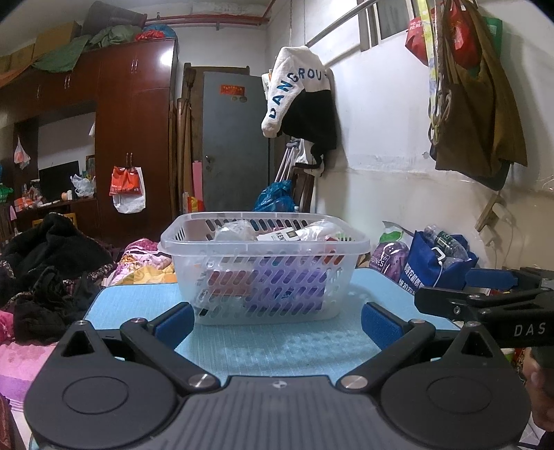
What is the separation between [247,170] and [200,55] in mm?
1579

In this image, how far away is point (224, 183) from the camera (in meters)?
2.723

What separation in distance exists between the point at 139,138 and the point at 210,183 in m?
0.924

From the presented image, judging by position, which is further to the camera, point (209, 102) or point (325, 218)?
point (209, 102)

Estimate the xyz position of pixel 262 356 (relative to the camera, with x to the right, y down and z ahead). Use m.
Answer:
(-0.017, 0.136, 0.298)

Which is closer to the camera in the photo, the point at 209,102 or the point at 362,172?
the point at 362,172

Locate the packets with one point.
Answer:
(277, 237)

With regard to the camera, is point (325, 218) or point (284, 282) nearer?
point (284, 282)

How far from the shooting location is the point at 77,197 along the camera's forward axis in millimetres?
2004

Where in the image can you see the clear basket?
(263, 270)

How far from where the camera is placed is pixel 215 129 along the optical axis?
2.502 meters

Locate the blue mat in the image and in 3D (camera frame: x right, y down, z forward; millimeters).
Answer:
(249, 350), at (-34, 131, 308)

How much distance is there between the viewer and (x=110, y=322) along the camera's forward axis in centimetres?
32.3

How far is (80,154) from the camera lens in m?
2.131

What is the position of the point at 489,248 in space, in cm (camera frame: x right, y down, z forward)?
(67.8, 0.5, 61.7)

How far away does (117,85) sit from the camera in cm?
174.6

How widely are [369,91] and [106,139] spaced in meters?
2.248

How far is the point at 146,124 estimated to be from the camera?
199.2 cm

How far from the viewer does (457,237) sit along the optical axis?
2.412ft

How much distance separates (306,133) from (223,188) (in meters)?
1.574
